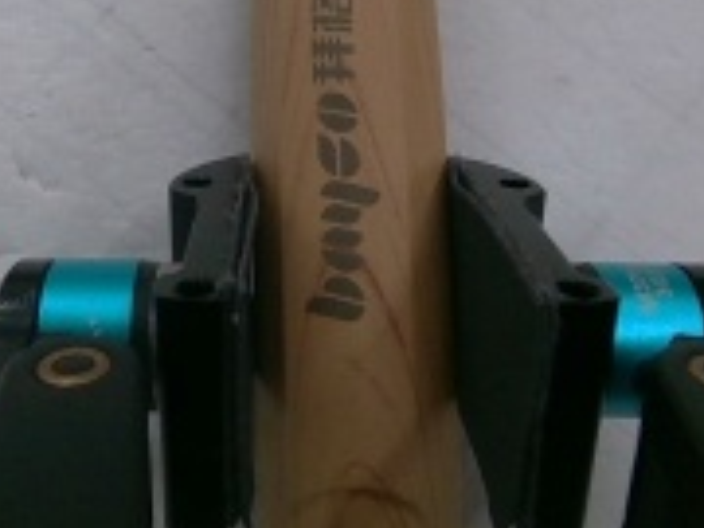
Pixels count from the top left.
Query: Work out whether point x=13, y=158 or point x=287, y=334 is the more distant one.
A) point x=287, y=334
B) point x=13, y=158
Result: B
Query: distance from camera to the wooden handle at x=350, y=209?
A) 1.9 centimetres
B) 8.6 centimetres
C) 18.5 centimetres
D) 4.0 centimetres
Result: B
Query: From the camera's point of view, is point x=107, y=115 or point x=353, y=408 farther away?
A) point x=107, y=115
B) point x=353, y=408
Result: A
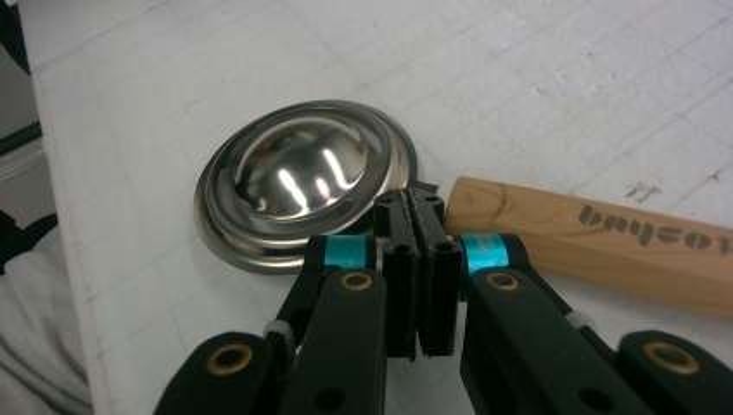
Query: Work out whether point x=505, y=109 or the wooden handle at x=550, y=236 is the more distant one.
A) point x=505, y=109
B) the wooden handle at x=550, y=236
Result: A
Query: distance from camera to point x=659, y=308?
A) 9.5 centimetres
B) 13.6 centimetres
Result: A
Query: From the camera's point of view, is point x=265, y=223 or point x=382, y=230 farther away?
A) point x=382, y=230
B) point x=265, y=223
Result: B
